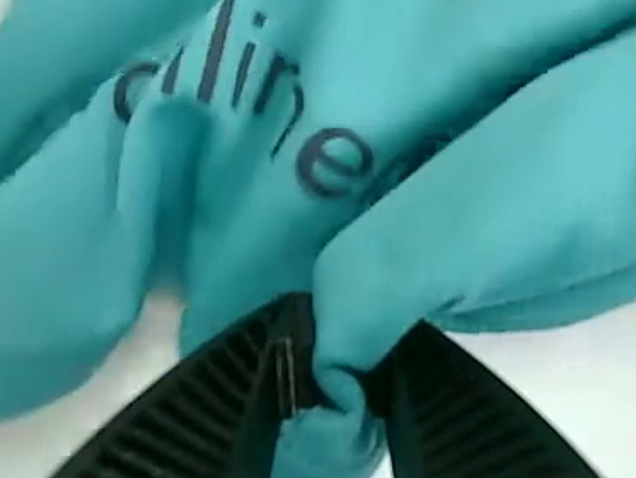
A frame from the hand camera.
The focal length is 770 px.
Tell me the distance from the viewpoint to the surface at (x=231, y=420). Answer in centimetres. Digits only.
10.2

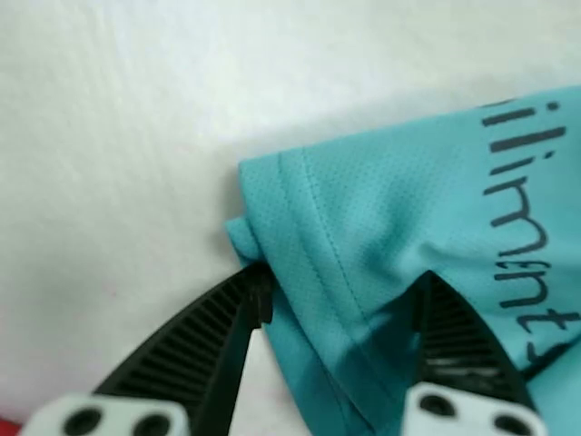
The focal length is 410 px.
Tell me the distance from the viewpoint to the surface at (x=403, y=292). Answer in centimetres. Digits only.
12.3

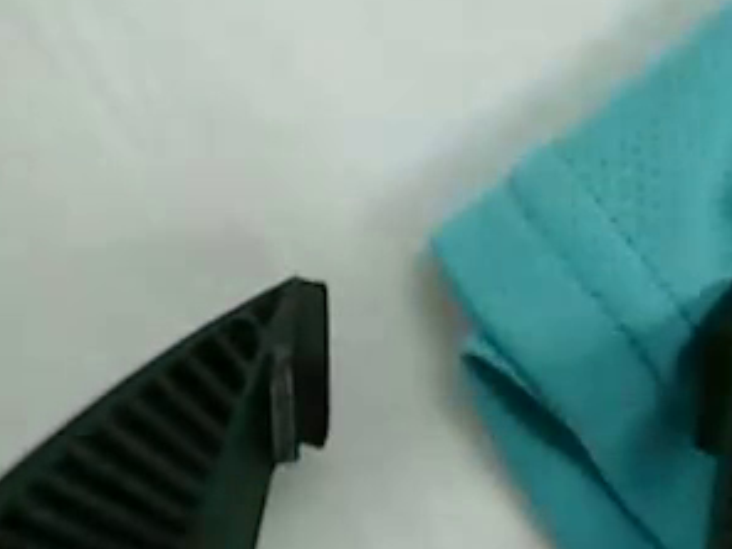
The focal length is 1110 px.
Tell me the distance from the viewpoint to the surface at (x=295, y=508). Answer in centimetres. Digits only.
14.8

